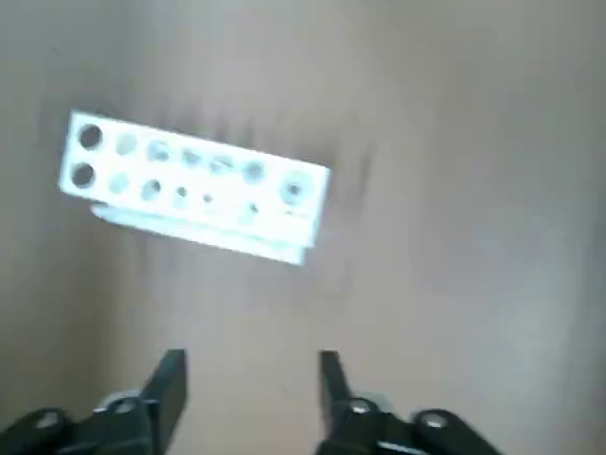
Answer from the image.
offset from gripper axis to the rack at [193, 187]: 0.065 meters to the left, 0.065 meters up.
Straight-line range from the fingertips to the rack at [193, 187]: 0.224 meters.
